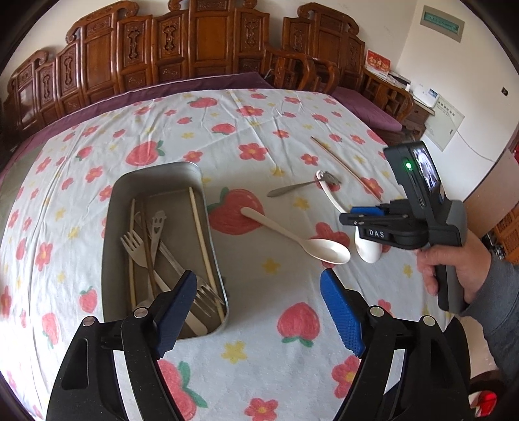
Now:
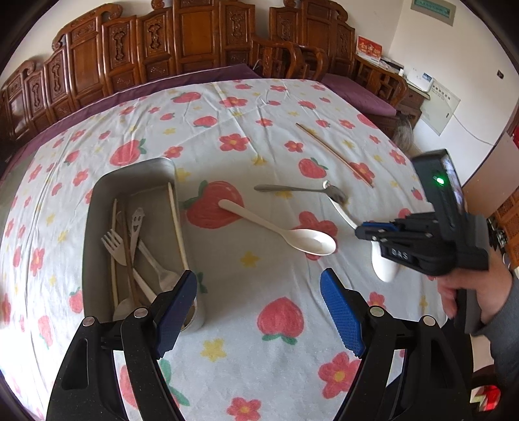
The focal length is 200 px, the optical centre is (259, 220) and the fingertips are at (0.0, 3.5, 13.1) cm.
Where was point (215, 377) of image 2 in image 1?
[235, 379]
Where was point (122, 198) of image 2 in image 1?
[141, 199]
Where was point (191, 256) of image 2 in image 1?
[214, 260]
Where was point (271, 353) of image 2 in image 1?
[289, 354]
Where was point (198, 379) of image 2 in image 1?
[217, 381]
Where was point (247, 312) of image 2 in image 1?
[267, 316]
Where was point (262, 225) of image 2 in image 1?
[282, 234]
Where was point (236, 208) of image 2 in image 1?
[257, 216]
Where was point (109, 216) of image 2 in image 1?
[127, 216]
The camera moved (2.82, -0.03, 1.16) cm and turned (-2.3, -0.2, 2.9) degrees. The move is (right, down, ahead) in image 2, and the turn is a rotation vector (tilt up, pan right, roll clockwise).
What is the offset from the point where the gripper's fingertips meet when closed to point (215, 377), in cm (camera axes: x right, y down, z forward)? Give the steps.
In image 1: (235, 379)
Lens distortion: too large to triangulate
Estimated depth ≈ 15.2 cm
Right of the camera ≈ -4.4 cm
Down from the camera ≈ 15.8 cm
Offset = (right, down, depth) - fingertips = (-4.4, 15.8, 15.2) - (0.0, 3.5, 13.1) = (-4.4, 12.3, 2.1) cm
If I closed now, would that point be between the fingertips? no
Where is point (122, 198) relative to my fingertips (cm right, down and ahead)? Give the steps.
In image 1: (141, 199)
Lens distortion: too large to triangulate
Estimated depth ≈ 24.5 cm
Right of the camera ≈ -20.2 cm
Down from the camera ≈ -3.3 cm
Offset = (right, down, depth) - fingertips = (-20.2, -3.3, 24.5) - (0.0, 3.5, 13.1) = (-20.2, -6.8, 11.4) cm
If I closed now, would that point be between the fingertips? no
